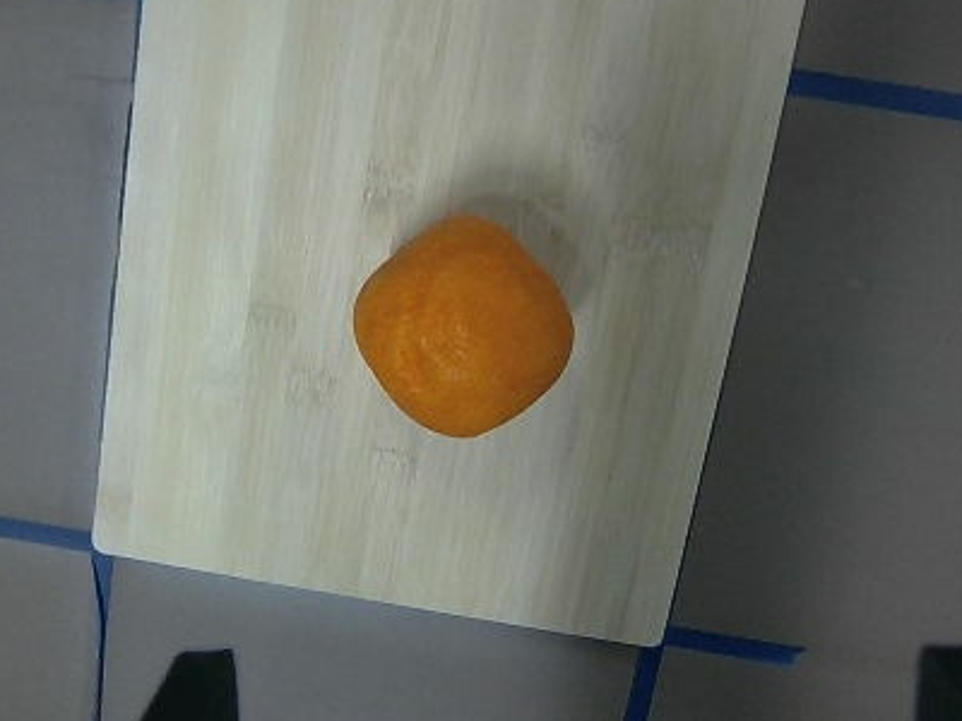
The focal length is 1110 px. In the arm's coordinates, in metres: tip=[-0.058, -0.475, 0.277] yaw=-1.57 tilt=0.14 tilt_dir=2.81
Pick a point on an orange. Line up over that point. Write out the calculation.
Orange: pixel (465, 332)
Spot straight below the gripper: (547, 286)
Gap right in the image: about -0.027 m
Gap up in the image: about -0.011 m
Image right, in the arm's axes = (cos(yaw), sin(yaw)) = (cos(-1.57), sin(-1.57)) = (0.001, -1.000)
Image up, in the arm's axes = (-sin(yaw), cos(yaw)) = (1.000, 0.001)
Move = gap right * image right + gap up * image up = -0.027 * (0.001, -1.000) + (-0.011) * (1.000, 0.001) = (-0.011, 0.027) m
Target = tip + move = (-0.058, -0.475) + (-0.011, 0.027) = (-0.069, -0.448) m
Length of the move = sqrt((-0.011)^2 + 0.027^2) = 0.029 m
Already lined up (within 0.02 m)? 0.029 >= 0.02, so no
